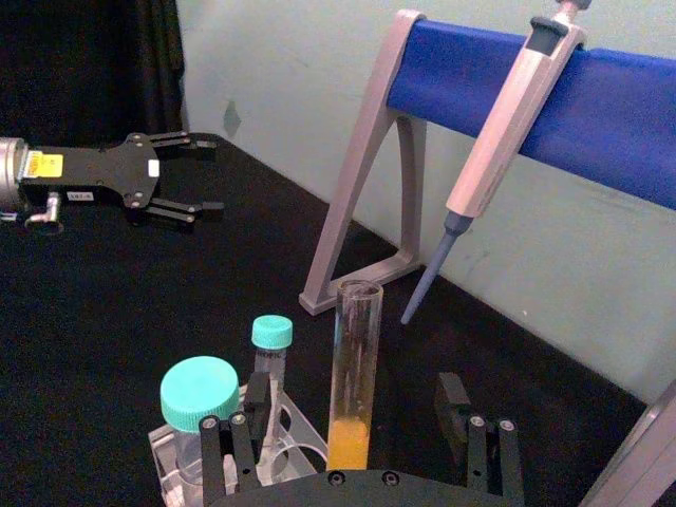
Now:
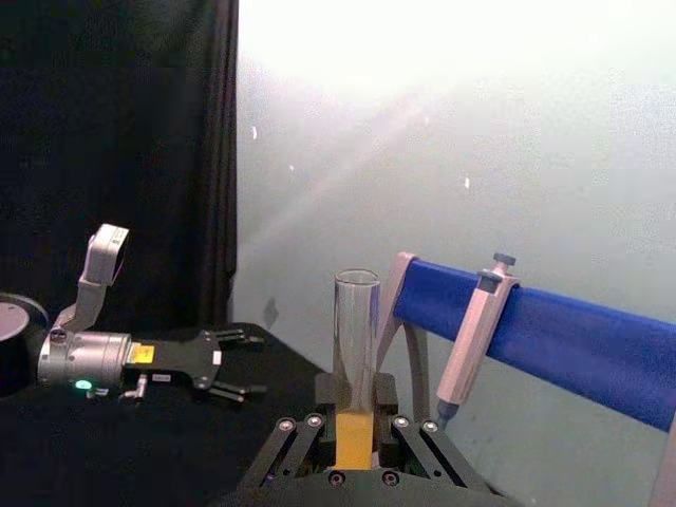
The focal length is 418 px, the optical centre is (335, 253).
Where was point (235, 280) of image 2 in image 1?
[185, 80]
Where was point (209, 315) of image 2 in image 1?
[160, 126]
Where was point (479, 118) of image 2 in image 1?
out of view
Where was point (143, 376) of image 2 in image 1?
[53, 195]
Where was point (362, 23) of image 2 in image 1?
out of view
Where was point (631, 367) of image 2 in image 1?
out of view
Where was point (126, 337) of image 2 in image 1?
[14, 143]
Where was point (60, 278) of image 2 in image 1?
out of view
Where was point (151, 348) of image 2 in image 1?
[59, 157]
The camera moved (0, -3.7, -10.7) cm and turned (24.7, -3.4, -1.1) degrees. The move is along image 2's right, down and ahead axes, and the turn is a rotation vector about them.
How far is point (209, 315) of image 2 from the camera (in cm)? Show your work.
In image 1: (160, 126)
Lens distortion: small
With the camera's turn undone = (160, 126) rotated by (-24.7, 3.4, 1.1) degrees = (195, 308)
Parallax in x = 195 - 209 = -14 px
Pixels from centre = 195 - 335 = -140 px
Depth = (focal length * move right - pixels from centre * move ahead) / parallax = (418 * 0 - (-140) * (-10.7)) / (-14) = (0 - 1498) / (-14) = -1498 / (-14) = 107.0 cm
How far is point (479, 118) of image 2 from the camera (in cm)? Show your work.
In image 1: out of view, so can't triangulate
Depth by eye: about 50.9 cm
